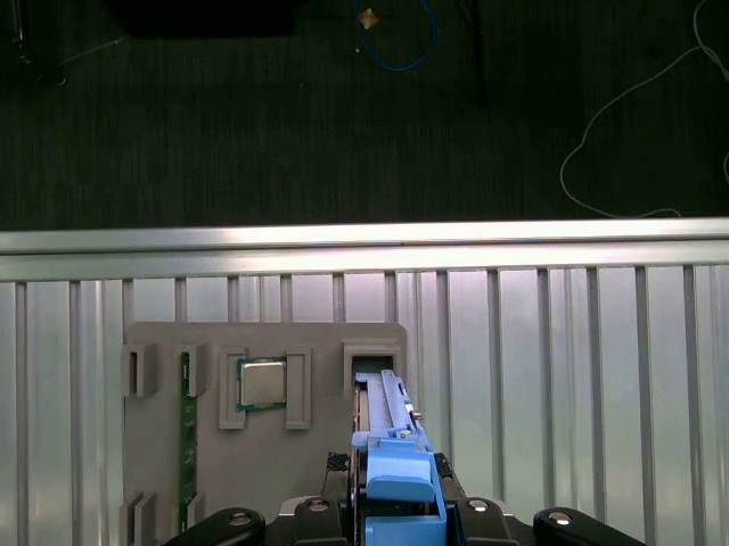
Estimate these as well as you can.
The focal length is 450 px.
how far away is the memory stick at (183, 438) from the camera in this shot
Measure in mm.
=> 311
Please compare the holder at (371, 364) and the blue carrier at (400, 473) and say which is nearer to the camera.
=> blue carrier
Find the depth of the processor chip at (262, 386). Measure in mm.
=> 322
